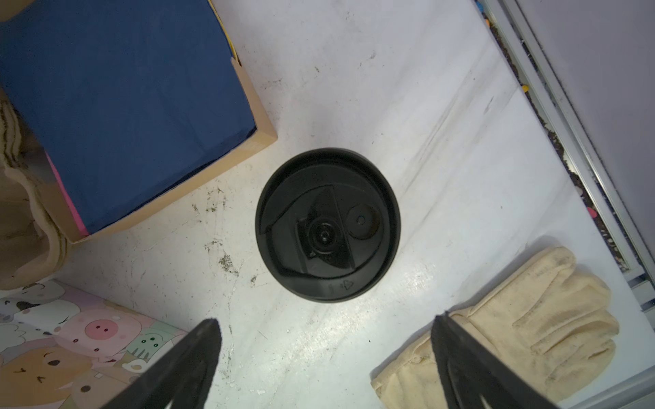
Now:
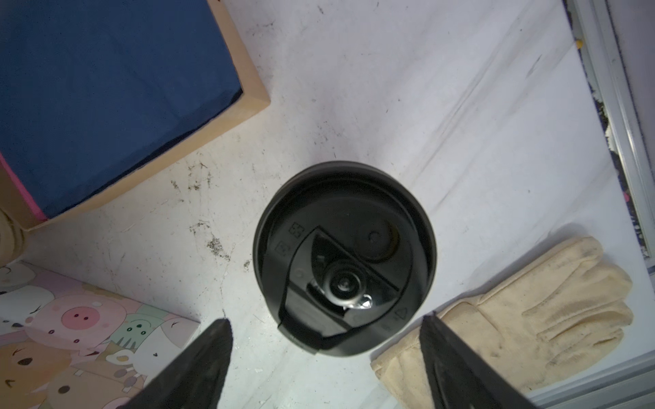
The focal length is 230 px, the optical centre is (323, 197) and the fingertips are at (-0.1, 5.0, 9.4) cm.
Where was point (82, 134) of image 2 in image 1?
[128, 165]
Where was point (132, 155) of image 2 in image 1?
[165, 180]
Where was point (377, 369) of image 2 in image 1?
[377, 387]
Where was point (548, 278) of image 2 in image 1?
[530, 287]
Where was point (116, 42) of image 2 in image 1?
[163, 96]
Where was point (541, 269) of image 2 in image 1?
[522, 278]
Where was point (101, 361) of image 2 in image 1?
[118, 368]
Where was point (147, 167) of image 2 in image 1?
[176, 190]
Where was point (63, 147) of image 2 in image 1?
[111, 175]
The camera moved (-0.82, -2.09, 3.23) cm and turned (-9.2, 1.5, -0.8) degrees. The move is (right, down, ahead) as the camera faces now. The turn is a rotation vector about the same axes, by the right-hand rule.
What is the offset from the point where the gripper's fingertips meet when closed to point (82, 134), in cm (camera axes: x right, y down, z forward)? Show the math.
Same point in image 1: (128, 165)
Lens distortion: small
Without the rotation = (128, 165) rotated by (9.2, -1.5, 0.8) degrees = (110, 122)
Parallax in x = 110 − 82 = 28 px
Pixels from centre = 110 − 323 = -213 px
Depth = (focal length × move right − pixels from centre × move ahead) / parallax = (230 × (-0.82) − (-213) × 3.23) / 28 = (-188.6 − (-687.99)) / 28 = 499.39 / 28 = 17.8 cm
Right of the camera ≈ -18.7 cm
Down from the camera ≈ -4.6 cm
From the fingertips = (right, down, depth) − fingertips = (-18.7, -4.6, 17.8) − (-0.1, 5.0, 9.4) = (-18.6, -9.6, 8.4) cm
Between the fingers? no
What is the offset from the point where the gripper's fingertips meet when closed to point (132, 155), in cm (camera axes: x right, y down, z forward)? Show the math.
Same point in image 1: (165, 180)
Lens distortion: small
Without the rotation = (165, 180) rotated by (9.2, -1.5, 0.8) degrees = (152, 139)
Parallax in x = 152 − 132 = 20 px
Pixels from centre = 152 − 323 = -171 px
Depth = (focal length × move right − pixels from centre × move ahead) / parallax = (230 × (-0.82) − (-171) × 3.23) / 20 = (-188.6 − (-552.33)) / 20 = 363.73 / 20 = 18.2 cm
Right of the camera ≈ -15.1 cm
Down from the camera ≈ -3.1 cm
From the fingertips = (right, down, depth) − fingertips = (-15.1, -3.1, 18.2) − (-0.1, 5.0, 9.4) = (-15.0, -8.1, 8.8) cm
Between the fingers? no
